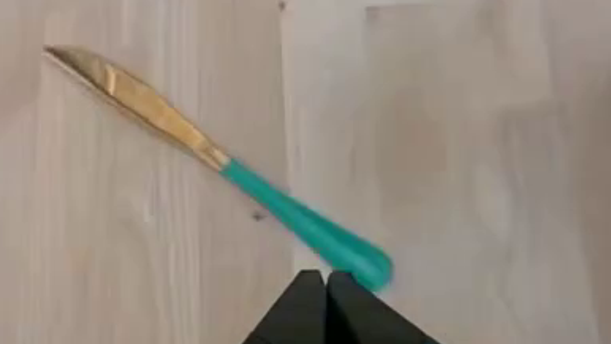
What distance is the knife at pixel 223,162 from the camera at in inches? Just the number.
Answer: 10.8
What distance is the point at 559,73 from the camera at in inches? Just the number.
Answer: 11.2
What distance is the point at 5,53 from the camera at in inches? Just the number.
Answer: 11.8
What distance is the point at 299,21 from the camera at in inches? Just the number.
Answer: 11.8
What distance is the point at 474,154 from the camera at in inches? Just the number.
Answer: 10.7
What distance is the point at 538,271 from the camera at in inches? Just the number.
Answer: 9.9
